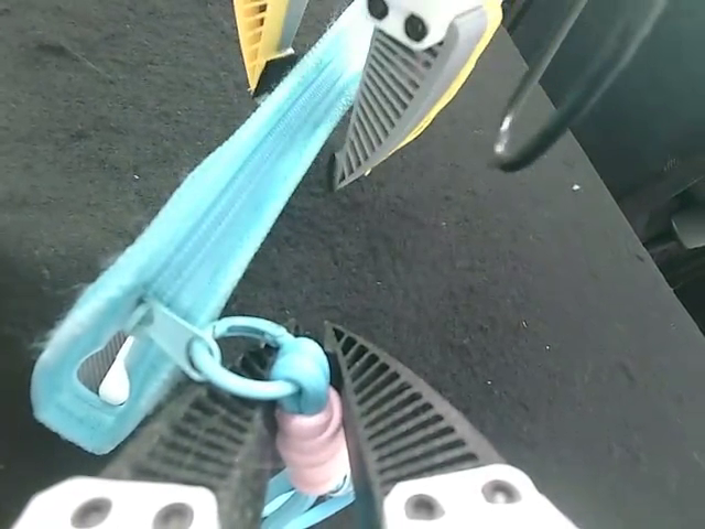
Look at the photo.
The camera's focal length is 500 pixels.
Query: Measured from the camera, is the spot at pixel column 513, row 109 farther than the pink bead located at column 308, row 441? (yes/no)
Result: Yes
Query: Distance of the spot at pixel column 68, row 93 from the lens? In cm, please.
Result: 25.0
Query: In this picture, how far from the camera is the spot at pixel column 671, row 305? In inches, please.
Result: 15.5
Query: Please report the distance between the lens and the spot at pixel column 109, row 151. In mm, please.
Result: 245
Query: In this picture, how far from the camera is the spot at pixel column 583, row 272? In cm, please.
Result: 36.4
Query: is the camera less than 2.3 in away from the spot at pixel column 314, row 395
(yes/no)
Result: No
